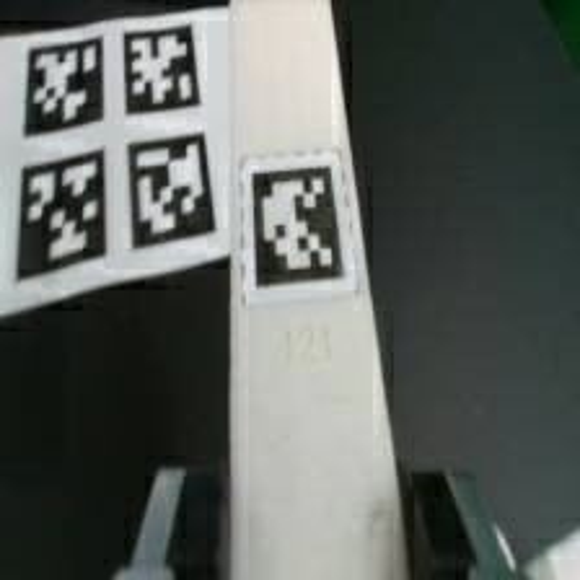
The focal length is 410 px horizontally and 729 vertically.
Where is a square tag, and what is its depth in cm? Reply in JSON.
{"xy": [66, 81], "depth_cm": 27.2}
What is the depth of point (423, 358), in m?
0.233
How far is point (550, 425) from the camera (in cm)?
22.8
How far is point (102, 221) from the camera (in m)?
0.241
